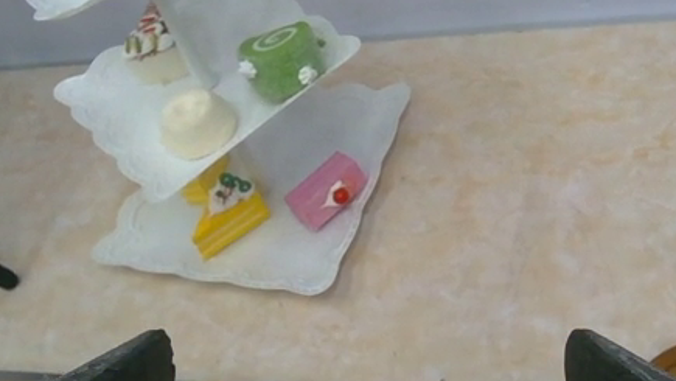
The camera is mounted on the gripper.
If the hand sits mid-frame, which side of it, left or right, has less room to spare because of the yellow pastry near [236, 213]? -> Left.
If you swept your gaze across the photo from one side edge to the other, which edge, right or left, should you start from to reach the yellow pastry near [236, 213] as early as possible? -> Left.
